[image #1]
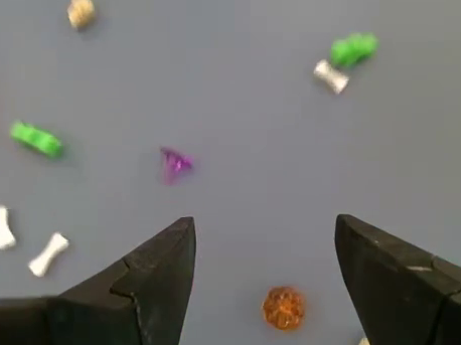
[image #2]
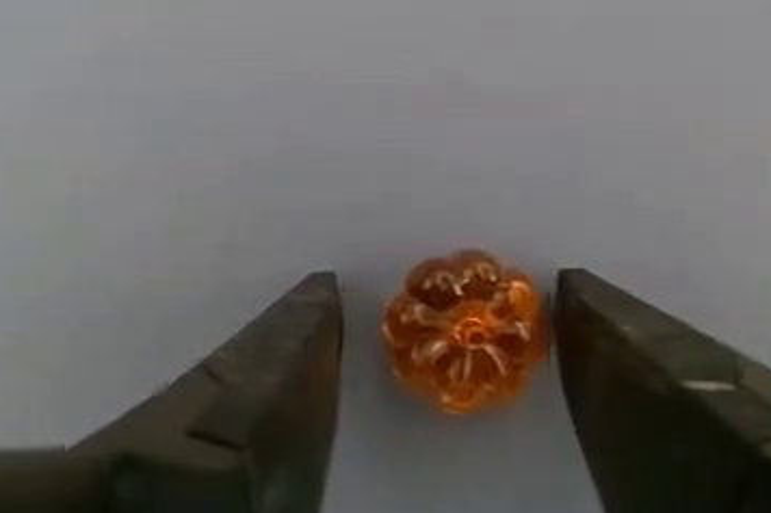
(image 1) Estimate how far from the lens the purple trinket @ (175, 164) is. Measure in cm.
21 cm
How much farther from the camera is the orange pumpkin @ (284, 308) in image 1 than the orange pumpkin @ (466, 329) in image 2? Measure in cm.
8 cm
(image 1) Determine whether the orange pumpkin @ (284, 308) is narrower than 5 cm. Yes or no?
yes
